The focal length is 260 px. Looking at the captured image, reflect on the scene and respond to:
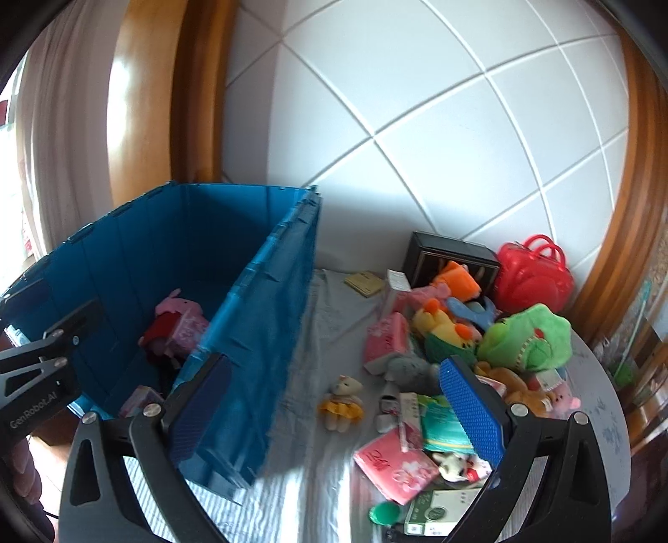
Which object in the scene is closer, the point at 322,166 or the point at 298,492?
the point at 298,492

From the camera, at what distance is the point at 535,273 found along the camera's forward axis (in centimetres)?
59.3

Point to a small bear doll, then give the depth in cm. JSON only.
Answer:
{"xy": [342, 401], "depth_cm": 43.3}

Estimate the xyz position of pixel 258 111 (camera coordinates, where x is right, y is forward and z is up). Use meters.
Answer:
(-0.219, 0.605, 0.500)

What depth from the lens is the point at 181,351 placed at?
1.337ft

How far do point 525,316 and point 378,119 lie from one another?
0.614 metres

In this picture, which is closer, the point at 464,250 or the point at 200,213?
the point at 200,213

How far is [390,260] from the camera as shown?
2.735 feet

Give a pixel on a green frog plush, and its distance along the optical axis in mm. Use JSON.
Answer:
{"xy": [528, 341], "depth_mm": 398}

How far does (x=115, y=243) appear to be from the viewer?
37.9cm

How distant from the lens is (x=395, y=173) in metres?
0.683

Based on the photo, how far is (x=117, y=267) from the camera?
39.1 centimetres

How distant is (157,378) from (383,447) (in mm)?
457

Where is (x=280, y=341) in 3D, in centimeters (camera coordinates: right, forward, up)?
(-6.4, 30.5, -7.1)

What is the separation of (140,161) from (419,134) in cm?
82.7

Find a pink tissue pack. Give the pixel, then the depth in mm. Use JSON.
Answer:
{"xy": [395, 464], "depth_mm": 315}

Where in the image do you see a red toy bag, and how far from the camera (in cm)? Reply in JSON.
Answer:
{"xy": [532, 272], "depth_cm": 59.4}

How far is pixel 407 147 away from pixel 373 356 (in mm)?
565

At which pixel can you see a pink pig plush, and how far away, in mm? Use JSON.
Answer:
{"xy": [173, 313], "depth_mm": 477}

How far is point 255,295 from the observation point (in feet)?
0.747

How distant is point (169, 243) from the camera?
1.857ft

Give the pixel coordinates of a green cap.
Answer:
[384, 513]

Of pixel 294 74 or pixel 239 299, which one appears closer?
pixel 239 299
